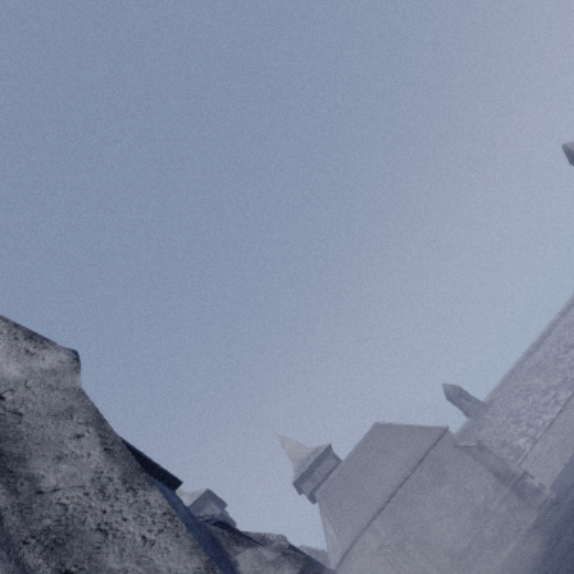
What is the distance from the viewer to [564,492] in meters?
27.9

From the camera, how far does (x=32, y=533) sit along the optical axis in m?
1.70

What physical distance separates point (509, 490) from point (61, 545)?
107 feet

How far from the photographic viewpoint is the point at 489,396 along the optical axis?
49.1 m

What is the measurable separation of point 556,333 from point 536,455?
54.8ft

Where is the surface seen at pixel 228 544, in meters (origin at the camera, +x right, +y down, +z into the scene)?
(-0.94, 4.40, 8.38)

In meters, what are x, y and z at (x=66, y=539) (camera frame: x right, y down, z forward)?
(-0.72, 0.85, 1.72)

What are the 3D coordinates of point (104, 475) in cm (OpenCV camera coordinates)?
(-70, 74, 200)

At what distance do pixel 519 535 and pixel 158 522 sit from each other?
32209 mm

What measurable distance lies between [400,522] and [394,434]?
6118 mm

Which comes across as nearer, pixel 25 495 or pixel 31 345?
pixel 25 495

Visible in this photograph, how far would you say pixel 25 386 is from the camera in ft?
7.38

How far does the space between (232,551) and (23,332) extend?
720 centimetres

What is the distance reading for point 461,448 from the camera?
3028 centimetres

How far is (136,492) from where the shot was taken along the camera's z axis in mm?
1982

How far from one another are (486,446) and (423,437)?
170 inches

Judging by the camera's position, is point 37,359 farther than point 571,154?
No

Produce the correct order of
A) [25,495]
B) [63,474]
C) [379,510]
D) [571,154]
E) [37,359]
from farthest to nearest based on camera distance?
1. [571,154]
2. [379,510]
3. [37,359]
4. [63,474]
5. [25,495]

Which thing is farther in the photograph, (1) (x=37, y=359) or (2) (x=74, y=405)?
(1) (x=37, y=359)

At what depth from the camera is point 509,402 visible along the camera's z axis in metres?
46.1

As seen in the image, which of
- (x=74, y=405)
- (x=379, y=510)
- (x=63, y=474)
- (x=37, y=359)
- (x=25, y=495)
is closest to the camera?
(x=25, y=495)

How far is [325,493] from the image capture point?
3438 centimetres

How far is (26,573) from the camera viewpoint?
1.65 metres
